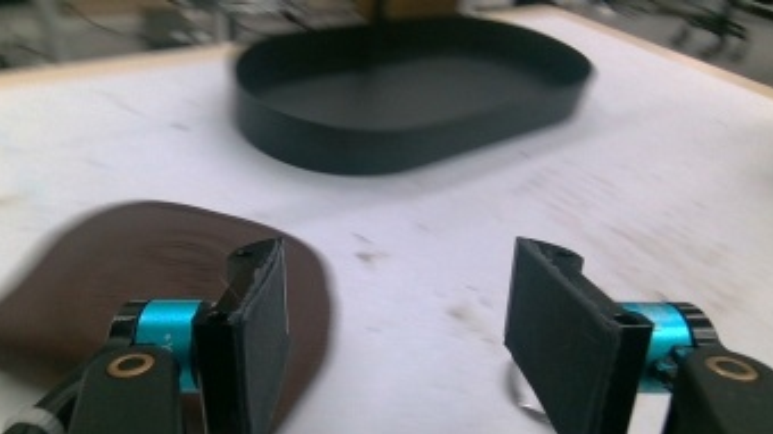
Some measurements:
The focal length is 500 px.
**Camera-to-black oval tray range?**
377 millimetres

